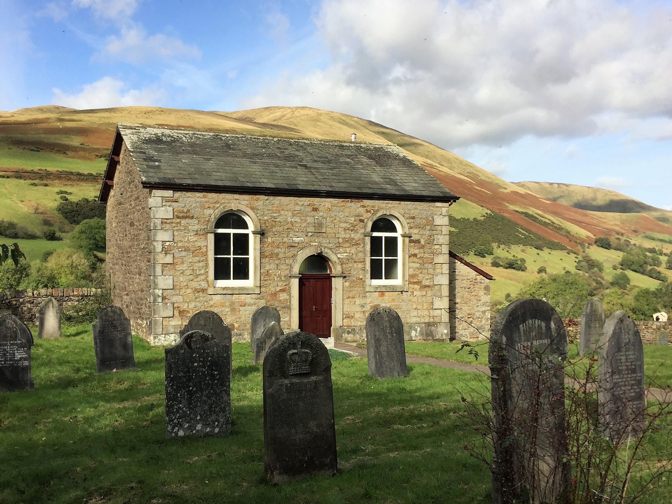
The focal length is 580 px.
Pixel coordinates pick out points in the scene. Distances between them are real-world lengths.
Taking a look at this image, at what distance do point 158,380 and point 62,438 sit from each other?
349 centimetres

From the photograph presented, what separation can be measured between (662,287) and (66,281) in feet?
176

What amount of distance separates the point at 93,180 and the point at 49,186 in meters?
4.80

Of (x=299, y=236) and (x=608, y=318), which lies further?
(x=299, y=236)

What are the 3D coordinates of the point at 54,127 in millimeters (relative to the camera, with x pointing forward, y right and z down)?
(68773, -33837, -14900)

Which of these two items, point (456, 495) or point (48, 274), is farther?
point (48, 274)

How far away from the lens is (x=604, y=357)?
7.51 meters

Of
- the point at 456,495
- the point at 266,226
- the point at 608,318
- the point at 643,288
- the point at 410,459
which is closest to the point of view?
the point at 456,495

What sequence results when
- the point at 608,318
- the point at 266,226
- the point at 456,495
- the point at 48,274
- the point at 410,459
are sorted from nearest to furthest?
the point at 456,495 < the point at 410,459 < the point at 608,318 < the point at 266,226 < the point at 48,274

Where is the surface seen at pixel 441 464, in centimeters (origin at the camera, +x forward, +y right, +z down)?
(627, 112, 227)

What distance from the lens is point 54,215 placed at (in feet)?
150

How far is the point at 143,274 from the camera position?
1755cm

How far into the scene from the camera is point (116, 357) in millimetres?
12180

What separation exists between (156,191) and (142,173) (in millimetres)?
625

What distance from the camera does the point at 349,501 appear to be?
212 inches

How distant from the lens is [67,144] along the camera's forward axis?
63.3 meters

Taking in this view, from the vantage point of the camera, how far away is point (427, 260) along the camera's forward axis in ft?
66.8

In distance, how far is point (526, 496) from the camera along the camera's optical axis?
14.3ft

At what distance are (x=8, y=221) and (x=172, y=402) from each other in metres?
41.4

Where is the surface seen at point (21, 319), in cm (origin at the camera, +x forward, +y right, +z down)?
(2119, -1173, 250)

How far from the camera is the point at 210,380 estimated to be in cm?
795

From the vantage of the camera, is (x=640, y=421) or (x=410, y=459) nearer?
(x=640, y=421)

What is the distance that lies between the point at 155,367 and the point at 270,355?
25.1ft
